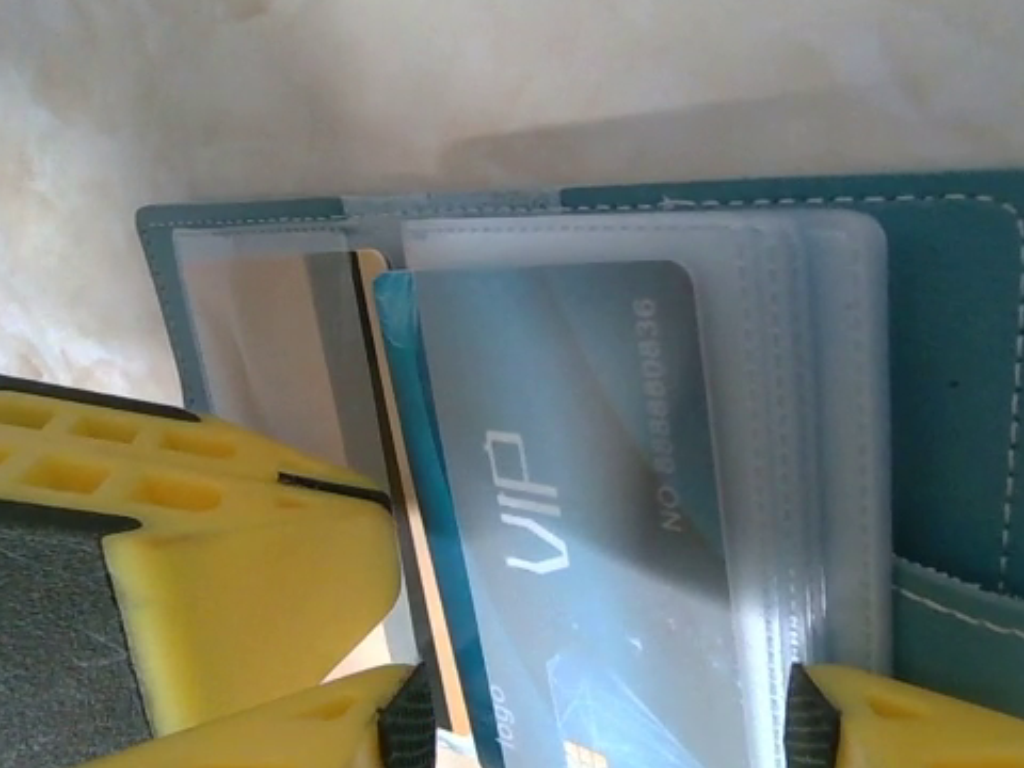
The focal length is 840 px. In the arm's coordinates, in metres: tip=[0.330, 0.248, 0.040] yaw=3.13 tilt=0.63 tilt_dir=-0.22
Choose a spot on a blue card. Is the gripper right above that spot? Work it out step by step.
Blue card: pixel (564, 489)
Spot straight below the gripper: (675, 644)
Offset right in the image ~ -0.018 m
Offset up in the image ~ 0.016 m
Image right, in the arm's axes = (cos(yaw), sin(yaw)) = (cos(3.13), sin(3.13)) = (-1.000, 0.012)
Image up, in the arm's axes = (-sin(yaw), cos(yaw)) = (-0.012, -1.000)
Move = offset right * image right + offset up * image up = -0.018 * (-1.000, 0.012) + 0.016 * (-0.012, -1.000) = (0.018, -0.016) m
Target = tip + move = (0.330, 0.248) + (0.018, -0.016) = (0.348, 0.232) m
Length of the move = sqrt(0.018**2 + (-0.016)**2) = 0.024 m
Lined up (within 0.02 m)? 0.024 >= 0.02, so no
